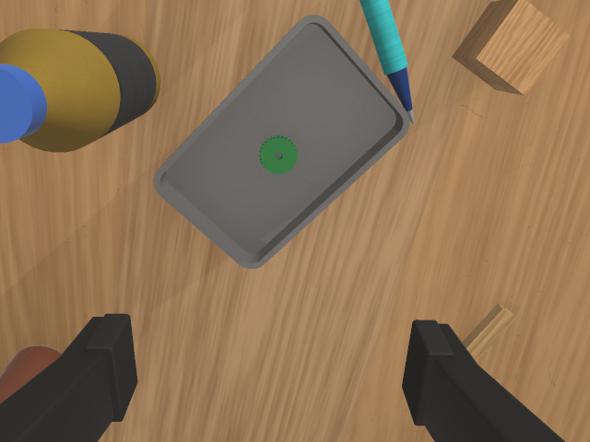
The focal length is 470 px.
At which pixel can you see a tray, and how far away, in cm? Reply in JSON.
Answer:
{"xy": [297, 110], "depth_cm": 34.6}

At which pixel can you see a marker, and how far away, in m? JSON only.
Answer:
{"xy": [389, 49], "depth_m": 0.321}

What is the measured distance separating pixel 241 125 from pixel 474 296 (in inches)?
9.84

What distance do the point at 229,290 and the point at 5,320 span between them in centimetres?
19.4

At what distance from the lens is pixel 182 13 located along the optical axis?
1.058 ft

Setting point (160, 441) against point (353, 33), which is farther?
point (160, 441)

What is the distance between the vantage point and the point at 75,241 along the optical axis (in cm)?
37.8

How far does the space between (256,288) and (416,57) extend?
22.3 centimetres

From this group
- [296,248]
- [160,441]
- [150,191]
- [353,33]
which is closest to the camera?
[353,33]

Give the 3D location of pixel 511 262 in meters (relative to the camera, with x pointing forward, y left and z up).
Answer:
(0.404, -0.186, -0.036)

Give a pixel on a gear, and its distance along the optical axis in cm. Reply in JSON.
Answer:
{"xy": [278, 162], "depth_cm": 35.2}

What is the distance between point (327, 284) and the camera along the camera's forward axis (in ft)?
1.321

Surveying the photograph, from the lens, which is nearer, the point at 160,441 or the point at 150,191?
the point at 150,191

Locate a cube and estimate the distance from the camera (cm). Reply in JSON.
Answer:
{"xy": [511, 46], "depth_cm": 30.0}

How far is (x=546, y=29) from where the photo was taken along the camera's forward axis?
297mm

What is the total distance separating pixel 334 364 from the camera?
1.418 feet

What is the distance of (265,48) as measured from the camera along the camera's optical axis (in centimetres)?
33.3

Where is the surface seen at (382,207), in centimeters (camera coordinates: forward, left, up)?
(38.0, -7.1, 1.1)

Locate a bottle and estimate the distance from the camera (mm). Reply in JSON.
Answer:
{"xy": [57, 88], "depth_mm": 204}

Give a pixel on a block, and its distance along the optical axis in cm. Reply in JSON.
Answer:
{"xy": [489, 331], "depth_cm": 41.7}

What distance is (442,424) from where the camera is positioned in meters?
0.120

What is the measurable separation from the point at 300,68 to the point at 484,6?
136 millimetres

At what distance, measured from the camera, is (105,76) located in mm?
227
